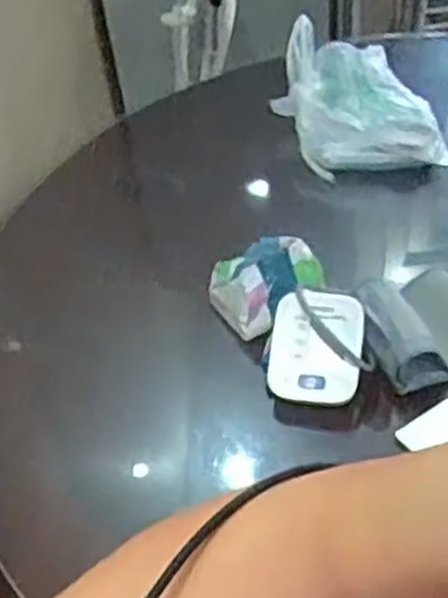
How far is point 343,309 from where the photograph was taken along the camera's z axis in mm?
965

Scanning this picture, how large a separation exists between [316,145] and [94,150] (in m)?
0.342

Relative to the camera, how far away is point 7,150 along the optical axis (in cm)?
205.4

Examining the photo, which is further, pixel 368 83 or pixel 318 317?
pixel 368 83

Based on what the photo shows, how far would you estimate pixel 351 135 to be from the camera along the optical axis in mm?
1244

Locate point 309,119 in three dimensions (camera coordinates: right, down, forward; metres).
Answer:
(0.126, -0.264, 1.260)

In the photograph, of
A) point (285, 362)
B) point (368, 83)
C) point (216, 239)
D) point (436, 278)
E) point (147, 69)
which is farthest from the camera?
point (147, 69)

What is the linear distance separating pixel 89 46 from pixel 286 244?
104.7 cm

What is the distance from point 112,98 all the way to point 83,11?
0.208 m

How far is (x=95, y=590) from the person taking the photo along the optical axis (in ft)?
1.233

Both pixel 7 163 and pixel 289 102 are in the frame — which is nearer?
pixel 289 102

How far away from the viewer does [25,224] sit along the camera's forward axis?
138.9 centimetres

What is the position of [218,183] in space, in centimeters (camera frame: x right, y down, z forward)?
(-0.8, -18.3, 135.4)

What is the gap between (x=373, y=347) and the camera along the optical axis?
0.939 m

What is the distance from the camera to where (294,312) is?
960 mm

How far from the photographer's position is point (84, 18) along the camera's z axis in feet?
6.179

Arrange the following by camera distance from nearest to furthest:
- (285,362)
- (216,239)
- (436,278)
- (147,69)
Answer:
(285,362) → (436,278) → (216,239) → (147,69)

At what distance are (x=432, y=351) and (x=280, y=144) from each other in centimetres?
45.3

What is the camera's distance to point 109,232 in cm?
141.9

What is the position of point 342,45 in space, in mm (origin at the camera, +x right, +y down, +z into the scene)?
(178, -379, 1292)

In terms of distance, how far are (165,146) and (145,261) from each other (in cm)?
23.2

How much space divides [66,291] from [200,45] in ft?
2.140

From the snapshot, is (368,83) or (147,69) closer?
(368,83)
